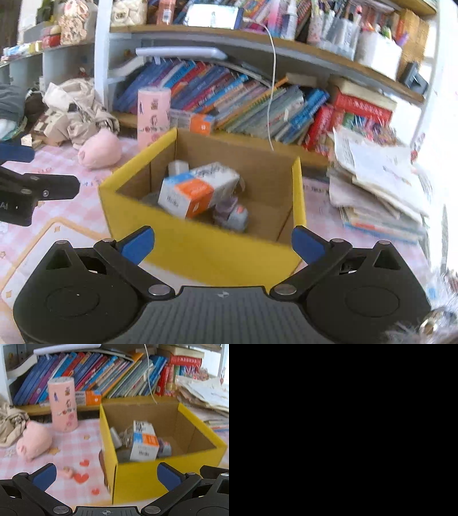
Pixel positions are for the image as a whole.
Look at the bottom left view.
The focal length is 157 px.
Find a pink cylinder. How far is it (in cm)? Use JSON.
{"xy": [63, 404], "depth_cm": 43.7}
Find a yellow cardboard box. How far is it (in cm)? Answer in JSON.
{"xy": [136, 480], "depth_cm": 24.0}
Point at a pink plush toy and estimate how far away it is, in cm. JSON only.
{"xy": [34, 443], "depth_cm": 35.3}
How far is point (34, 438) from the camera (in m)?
0.356
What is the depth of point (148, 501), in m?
0.280
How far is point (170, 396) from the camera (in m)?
0.680
